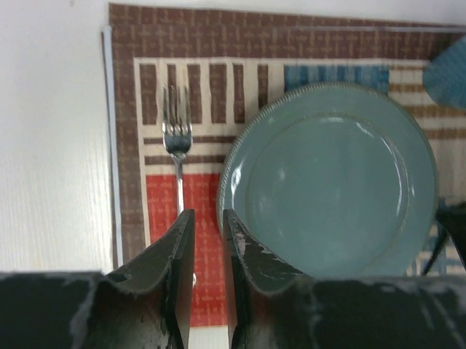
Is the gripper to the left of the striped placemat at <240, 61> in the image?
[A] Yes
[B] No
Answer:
[A] Yes
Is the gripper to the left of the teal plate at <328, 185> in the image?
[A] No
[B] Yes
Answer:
[B] Yes
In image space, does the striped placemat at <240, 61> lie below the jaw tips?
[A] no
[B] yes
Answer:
[A] no
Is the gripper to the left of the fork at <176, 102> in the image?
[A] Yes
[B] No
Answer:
[B] No
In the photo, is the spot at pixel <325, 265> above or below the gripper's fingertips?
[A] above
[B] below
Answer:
[B] below
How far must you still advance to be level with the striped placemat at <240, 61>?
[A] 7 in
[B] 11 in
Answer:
[A] 7 in
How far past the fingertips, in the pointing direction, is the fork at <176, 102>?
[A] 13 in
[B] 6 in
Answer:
[B] 6 in
